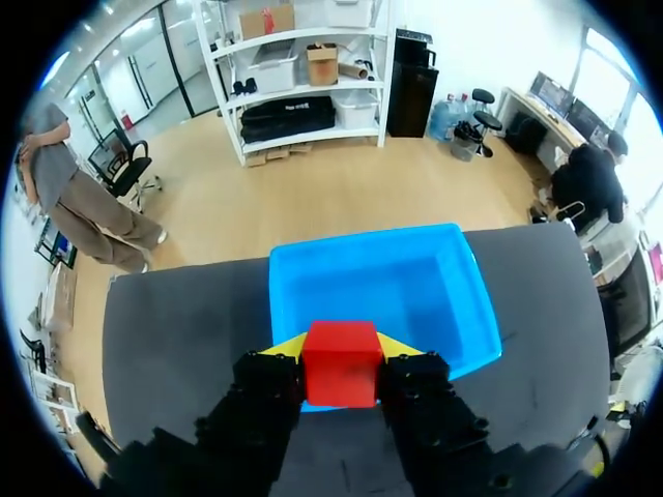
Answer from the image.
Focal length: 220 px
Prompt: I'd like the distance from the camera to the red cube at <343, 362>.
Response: The red cube at <343, 362> sits about 86mm away.

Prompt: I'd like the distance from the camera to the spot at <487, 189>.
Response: The spot at <487, 189> sits about 1379mm away.

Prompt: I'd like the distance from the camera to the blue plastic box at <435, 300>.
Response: The blue plastic box at <435, 300> sits about 266mm away.

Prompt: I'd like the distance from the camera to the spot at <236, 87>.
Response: The spot at <236, 87> sits about 1018mm away.

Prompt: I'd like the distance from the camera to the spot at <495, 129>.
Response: The spot at <495, 129> sits about 1296mm away.

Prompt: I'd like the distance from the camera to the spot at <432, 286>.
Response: The spot at <432, 286> sits about 275mm away.

